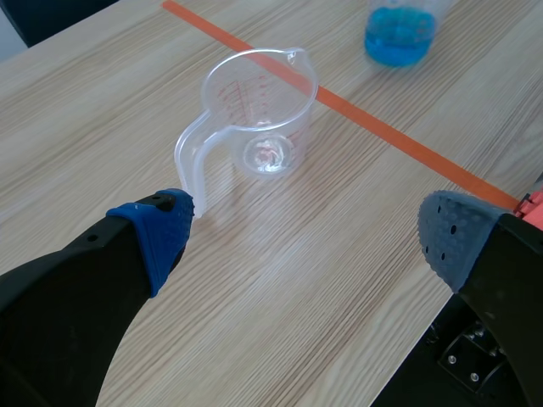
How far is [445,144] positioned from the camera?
1.098 feet

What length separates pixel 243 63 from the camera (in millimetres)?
293

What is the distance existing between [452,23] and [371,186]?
0.949ft

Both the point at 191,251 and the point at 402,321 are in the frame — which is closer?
the point at 402,321

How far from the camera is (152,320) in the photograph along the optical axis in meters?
0.27

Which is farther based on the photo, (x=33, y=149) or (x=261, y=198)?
(x=33, y=149)

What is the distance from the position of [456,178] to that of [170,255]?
0.29 m

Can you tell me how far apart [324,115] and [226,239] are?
0.572ft

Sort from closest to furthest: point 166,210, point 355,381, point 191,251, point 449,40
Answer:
point 166,210, point 355,381, point 191,251, point 449,40

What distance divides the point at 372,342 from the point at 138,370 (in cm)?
17.7

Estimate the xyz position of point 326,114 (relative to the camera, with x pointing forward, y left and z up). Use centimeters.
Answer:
(36.4, -5.7, 10.4)

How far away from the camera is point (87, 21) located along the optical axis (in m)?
0.49

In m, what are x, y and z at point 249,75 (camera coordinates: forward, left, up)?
(0.302, 0.022, 0.122)

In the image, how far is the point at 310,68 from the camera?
27.4 centimetres

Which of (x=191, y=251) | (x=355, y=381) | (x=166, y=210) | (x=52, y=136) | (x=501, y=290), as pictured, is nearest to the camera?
(x=501, y=290)

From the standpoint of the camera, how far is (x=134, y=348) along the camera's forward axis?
25.7 cm

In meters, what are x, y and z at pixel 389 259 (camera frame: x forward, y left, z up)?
(0.279, -0.096, -0.042)

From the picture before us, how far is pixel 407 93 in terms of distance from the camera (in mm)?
373

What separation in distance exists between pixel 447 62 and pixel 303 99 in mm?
221

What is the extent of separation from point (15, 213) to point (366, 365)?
35.3cm

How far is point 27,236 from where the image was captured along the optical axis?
31.3 cm

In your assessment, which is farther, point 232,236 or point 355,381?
point 232,236

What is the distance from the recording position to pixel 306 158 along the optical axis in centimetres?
33.7
